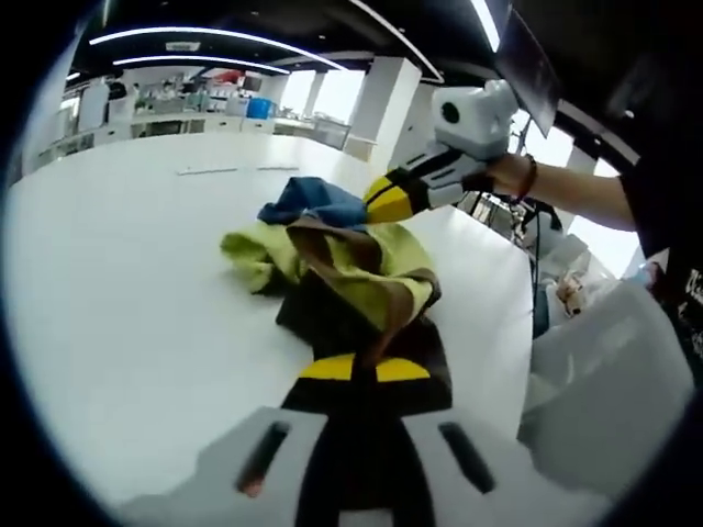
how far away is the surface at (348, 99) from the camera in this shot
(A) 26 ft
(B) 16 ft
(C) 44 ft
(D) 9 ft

B

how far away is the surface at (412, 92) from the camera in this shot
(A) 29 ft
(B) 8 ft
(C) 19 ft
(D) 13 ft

D

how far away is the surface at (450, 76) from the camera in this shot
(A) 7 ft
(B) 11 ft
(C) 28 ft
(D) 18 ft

B

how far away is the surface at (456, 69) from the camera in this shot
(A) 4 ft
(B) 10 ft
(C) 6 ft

B

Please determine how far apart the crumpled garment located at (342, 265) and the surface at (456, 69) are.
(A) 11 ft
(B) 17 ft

B

